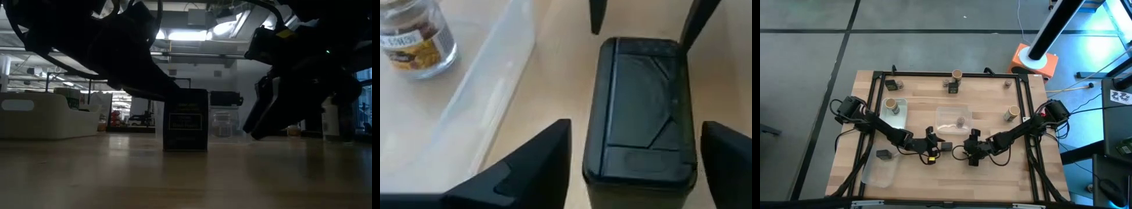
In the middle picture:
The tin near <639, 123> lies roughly 1.4 cm from the fingertips.
